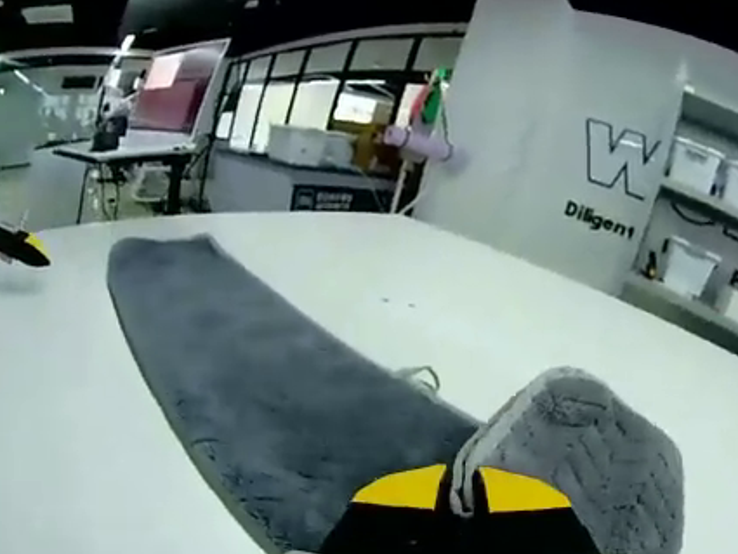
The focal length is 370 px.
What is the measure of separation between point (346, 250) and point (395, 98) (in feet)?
12.348

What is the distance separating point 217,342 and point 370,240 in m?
0.509

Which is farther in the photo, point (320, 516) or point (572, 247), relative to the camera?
point (572, 247)

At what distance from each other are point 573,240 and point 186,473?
2.601 m

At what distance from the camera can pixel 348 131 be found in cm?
306.6

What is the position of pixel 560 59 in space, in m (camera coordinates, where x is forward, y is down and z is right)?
(2.082, -1.642, 1.281)

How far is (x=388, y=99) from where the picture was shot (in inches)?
154.04

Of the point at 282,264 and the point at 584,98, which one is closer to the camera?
the point at 282,264

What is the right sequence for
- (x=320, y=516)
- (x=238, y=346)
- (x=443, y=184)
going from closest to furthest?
(x=320, y=516), (x=238, y=346), (x=443, y=184)

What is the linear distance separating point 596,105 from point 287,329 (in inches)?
104.28

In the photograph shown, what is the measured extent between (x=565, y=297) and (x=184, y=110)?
928 millimetres

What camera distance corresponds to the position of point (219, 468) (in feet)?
0.553

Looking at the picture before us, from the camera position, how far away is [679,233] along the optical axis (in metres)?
1.728

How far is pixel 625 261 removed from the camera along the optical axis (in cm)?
201.1

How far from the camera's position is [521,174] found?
239.8cm

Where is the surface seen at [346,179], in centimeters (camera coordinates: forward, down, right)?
(251.6, -67.6, -17.5)

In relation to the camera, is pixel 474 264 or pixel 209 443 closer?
pixel 209 443

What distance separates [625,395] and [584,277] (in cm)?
224.3

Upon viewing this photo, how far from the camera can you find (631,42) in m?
1.735

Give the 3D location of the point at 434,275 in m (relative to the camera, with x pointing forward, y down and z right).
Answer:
(0.616, -0.003, 0.112)

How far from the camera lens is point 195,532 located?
5.36 inches

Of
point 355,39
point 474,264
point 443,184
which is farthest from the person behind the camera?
point 355,39

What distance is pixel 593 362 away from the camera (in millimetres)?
391
